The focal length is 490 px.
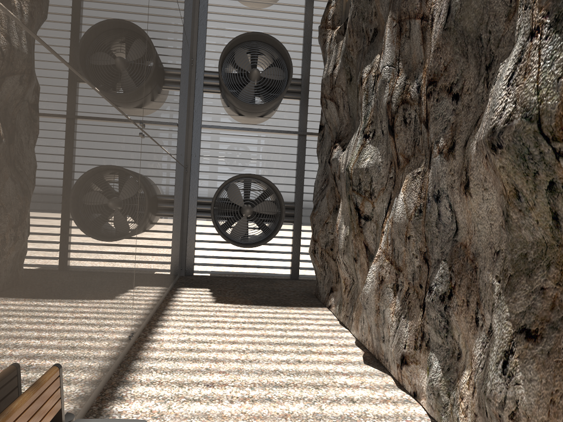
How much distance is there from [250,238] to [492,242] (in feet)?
28.8

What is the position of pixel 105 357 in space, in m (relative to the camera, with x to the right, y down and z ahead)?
(-1.57, 1.31, 4.36)

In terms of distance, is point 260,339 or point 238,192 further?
point 238,192

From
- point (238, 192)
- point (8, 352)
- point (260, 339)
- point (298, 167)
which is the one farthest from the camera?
point (298, 167)

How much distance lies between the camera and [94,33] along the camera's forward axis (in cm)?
349

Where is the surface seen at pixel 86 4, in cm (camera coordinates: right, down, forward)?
(-130, -139, 326)

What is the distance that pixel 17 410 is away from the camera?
2152mm

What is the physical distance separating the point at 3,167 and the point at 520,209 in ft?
9.42

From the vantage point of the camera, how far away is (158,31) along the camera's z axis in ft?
20.7

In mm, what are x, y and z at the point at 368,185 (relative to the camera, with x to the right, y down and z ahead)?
(1103, -326, 6210)

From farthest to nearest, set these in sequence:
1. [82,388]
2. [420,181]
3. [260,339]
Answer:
[260,339], [420,181], [82,388]

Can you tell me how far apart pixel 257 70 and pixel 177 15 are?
2677 millimetres

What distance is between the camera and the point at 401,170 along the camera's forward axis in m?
5.37

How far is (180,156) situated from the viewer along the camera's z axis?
32.3 ft

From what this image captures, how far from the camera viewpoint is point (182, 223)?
11.1 meters

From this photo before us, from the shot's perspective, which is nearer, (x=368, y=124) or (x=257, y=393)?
(x=257, y=393)

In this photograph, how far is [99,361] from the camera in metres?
4.15

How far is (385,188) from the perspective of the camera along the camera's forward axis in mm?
5913

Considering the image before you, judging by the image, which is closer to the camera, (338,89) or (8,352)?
(8,352)

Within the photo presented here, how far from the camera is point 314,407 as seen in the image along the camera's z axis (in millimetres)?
4265

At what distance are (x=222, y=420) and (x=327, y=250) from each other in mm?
5198

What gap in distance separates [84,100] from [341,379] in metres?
3.59

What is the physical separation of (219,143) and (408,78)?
23.6ft
